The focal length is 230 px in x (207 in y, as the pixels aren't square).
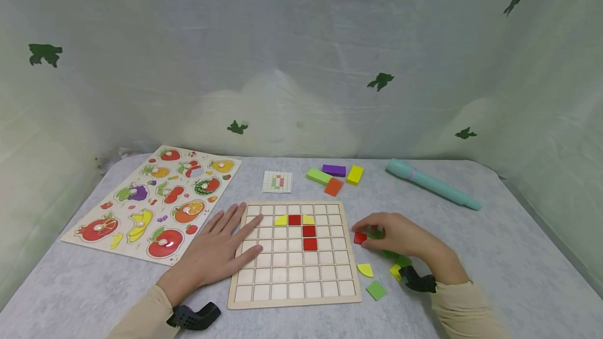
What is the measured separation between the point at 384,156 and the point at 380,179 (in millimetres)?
109

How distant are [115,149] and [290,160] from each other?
1.497 feet

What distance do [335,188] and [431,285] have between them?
28.0cm

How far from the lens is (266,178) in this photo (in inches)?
22.38

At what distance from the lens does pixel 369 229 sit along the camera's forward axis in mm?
466

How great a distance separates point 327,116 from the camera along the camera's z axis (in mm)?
550

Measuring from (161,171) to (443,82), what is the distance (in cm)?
67.8

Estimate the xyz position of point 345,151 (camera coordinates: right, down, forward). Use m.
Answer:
(0.126, -0.056, 0.652)

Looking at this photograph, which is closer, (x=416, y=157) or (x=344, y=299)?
(x=344, y=299)

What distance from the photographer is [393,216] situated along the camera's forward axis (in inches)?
16.61

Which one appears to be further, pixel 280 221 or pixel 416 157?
pixel 416 157

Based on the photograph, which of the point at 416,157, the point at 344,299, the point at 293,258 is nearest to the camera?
the point at 344,299

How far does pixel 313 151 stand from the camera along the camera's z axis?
2.121 feet

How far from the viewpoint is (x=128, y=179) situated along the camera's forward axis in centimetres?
54.0

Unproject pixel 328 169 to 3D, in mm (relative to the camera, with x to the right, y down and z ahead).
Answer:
(71, 0, 593)

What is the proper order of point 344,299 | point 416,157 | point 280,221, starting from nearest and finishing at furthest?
point 344,299
point 280,221
point 416,157

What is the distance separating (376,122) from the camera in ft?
1.85

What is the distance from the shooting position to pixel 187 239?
444 mm

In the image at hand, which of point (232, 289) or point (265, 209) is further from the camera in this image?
point (265, 209)

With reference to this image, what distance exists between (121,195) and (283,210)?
35.0 centimetres

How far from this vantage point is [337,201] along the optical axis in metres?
0.53

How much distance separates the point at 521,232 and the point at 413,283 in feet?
1.10

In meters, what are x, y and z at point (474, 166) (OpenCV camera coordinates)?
(0.505, -0.008, 0.653)
